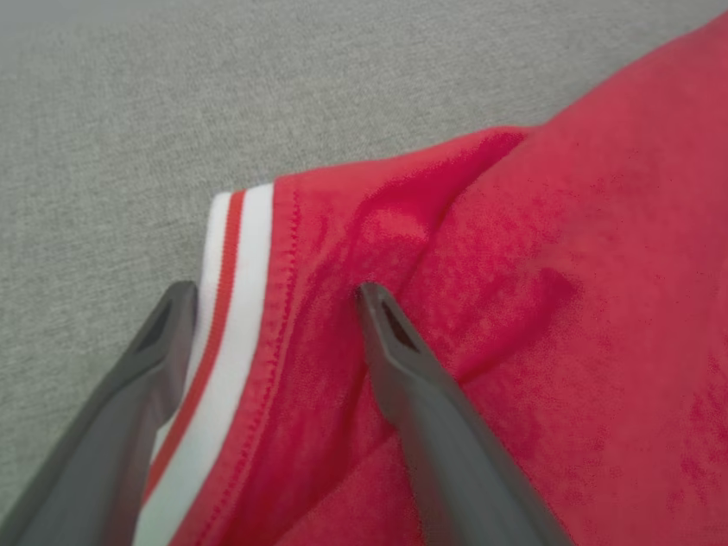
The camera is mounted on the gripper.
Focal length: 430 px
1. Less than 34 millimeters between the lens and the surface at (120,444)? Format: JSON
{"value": false}
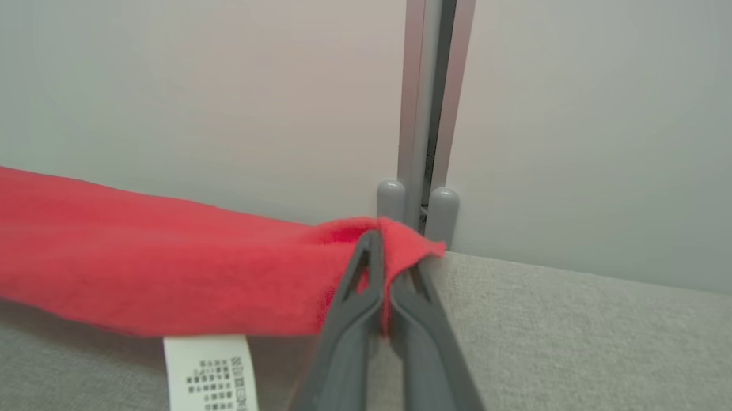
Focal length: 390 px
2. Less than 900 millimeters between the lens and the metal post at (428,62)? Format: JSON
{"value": true}
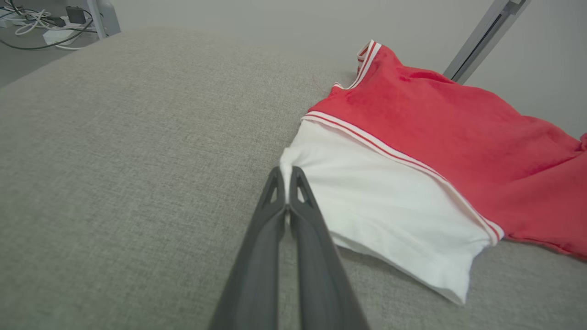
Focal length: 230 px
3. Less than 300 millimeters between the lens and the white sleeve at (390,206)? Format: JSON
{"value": true}
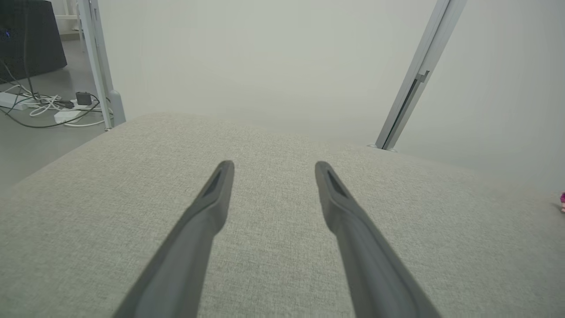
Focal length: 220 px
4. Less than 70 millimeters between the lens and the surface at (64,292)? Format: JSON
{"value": false}
